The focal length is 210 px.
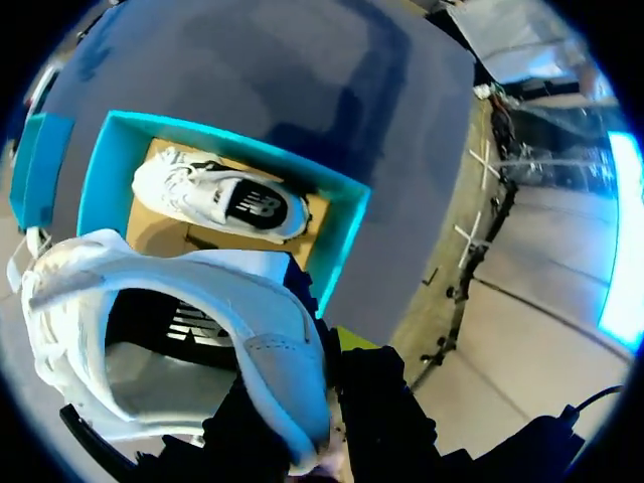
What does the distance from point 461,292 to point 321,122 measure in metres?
1.657

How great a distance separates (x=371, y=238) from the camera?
370 millimetres

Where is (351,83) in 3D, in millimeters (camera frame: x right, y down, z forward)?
(58, -304, 308)

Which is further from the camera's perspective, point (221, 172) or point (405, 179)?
point (405, 179)

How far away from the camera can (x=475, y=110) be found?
3.746ft

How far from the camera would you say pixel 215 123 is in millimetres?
287

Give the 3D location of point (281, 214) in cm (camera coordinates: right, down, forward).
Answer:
(-5.3, -4.3, 28.4)

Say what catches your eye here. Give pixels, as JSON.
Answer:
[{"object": "shoe", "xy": [176, 322]}]

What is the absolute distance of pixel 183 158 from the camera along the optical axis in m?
0.236

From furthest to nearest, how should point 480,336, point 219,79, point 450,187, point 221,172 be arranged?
point 480,336 > point 450,187 > point 219,79 > point 221,172

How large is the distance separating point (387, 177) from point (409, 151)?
0.244ft

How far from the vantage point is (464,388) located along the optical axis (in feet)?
3.408

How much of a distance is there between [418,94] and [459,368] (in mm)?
1818

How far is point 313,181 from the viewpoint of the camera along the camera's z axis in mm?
253

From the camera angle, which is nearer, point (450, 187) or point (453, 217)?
point (450, 187)

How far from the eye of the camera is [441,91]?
33.4 centimetres

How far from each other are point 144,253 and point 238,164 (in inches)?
9.64

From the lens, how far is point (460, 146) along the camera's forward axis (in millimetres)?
366
